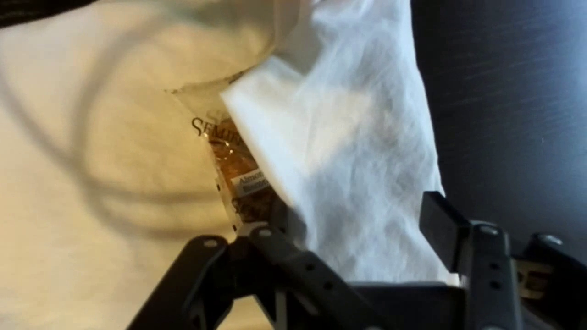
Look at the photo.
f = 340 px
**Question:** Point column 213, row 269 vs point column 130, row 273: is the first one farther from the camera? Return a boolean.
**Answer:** False

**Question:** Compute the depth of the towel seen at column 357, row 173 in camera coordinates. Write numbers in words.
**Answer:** Seventeen centimetres.

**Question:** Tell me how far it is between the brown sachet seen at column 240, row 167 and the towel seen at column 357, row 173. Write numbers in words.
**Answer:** Six centimetres.

